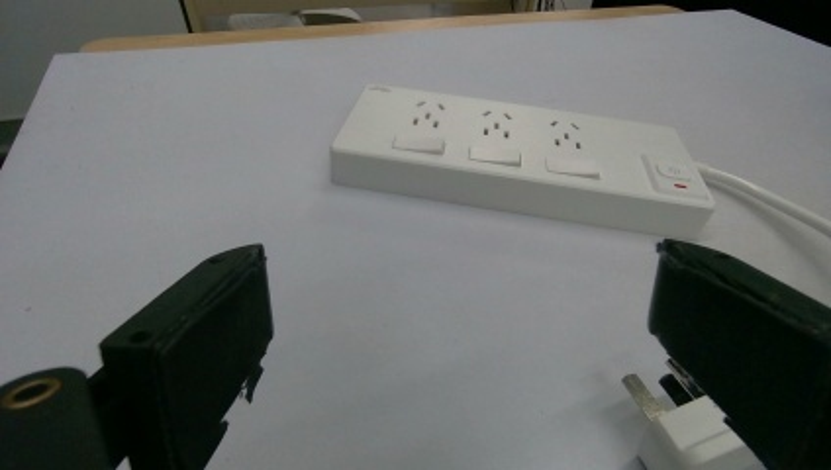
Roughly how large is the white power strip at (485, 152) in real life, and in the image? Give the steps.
True size ~ 21.0 cm
Endpoints: (342, 130), (706, 188)
Size in the image = sqrt((706 - 342)**2 + (188 - 130)**2) = 369 px
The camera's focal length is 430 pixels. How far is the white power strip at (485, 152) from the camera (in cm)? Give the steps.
Depth = focal length * true size / size in the image = 430 * 21.0 / 369 = 24.5 cm
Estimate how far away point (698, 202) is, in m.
0.228
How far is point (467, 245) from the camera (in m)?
0.228
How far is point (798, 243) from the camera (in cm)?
24.4
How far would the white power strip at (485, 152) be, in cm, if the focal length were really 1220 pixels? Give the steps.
Depth = focal length * true size / size in the image = 1220 * 21.0 / 369 = 69.4 cm
